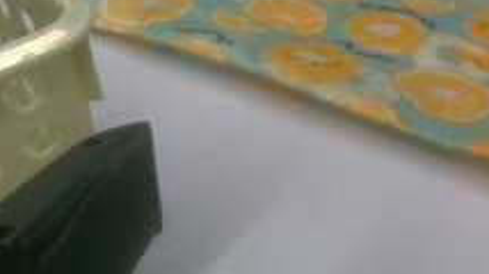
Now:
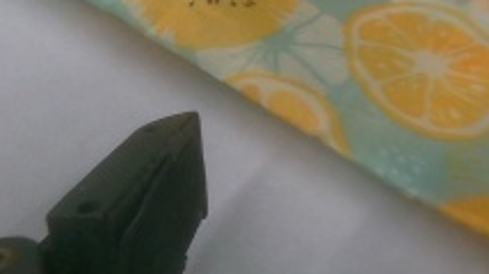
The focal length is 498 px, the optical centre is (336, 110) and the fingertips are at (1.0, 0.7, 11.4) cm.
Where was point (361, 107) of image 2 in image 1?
[410, 110]
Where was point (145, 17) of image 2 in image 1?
[278, 72]
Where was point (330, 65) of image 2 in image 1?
[388, 92]
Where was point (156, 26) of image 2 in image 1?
[285, 76]
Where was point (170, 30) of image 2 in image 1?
[294, 78]
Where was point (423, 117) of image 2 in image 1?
[446, 115]
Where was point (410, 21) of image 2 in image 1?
[428, 76]
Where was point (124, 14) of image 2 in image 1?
[266, 72]
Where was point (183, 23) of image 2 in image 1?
[301, 74]
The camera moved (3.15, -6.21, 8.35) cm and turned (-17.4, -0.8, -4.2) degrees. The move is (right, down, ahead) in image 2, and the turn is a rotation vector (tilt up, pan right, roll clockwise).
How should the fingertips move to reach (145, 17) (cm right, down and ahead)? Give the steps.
Same point in image 1: (278, 72)
Lens distortion: small
With the camera's turn undone = (278, 72) rotated by (17.4, 0.8, 4.2) degrees = (290, -93)
Parallax in x = 290 - 145 = 145 px
Pixels from centre = 290 - 336 = -46 px
Depth = (focal length * move right - pixels from centre * move ahead) / parallax = (498 * 3.15 - (-46) * 8.35) / 145 = (1568.7 - (-384.1)) / 145 = 1952.8 / 145 = 13.5 cm
Right of the camera = (x - centre x) * depth / focal length = (145 - 336) * 13.5 / 498 = -5.2 cm
Down from the camera = (y - centre y) * depth / focal length = (17 - 110) * 13.5 / 498 = -2.5 cm
From the fingertips = (right, down, depth) - fingertips = (-5.2, -2.5, 13.5) - (1.0, 0.7, 11.4) = (-6.2, -3.2, 2.1) cm
Between the fingers? no
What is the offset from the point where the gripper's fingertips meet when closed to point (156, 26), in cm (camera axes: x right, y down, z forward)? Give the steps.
Same point in image 1: (285, 76)
Lens distortion: small
With the camera's turn undone = (285, 76) rotated by (17.4, 0.8, 4.2) degrees = (297, -88)
Parallax in x = 297 - 156 = 141 px
Pixels from centre = 297 - 336 = -39 px
Depth = (focal length * move right - pixels from centre * move ahead) / parallax = (498 * 3.15 - (-39) * 8.35) / 141 = (1568.7 - (-325.65)) / 141 = 1894.35 / 141 = 13.4 cm
Right of the camera = (x - centre x) * depth / focal length = (156 - 336) * 13.4 / 498 = -4.8 cm
Down from the camera = (y - centre y) * depth / focal length = (26 - 110) * 13.4 / 498 = -2.3 cm
From the fingertips = (right, down, depth) - fingertips = (-4.8, -2.3, 13.4) - (1.0, 0.7, 11.4) = (-5.8, -3.0, 2.0) cm
Between the fingers? no
